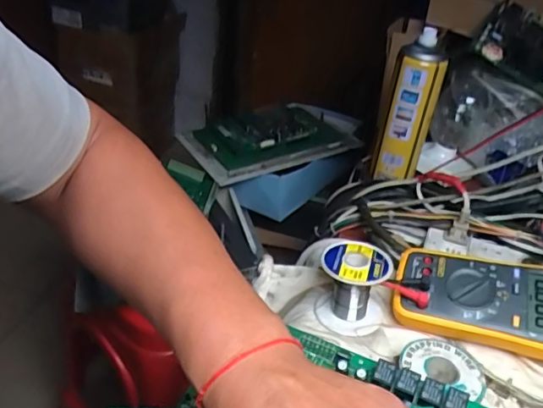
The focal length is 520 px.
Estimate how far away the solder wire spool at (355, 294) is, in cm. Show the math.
Edges: (352, 240), (352, 335)
Physical span ≈ 9.0 cm
Span in the image = 335 - 240 = 95 px
Distance = focal length * physical span / span in the image = 520 * 9.0 / 95 = 49.3 cm
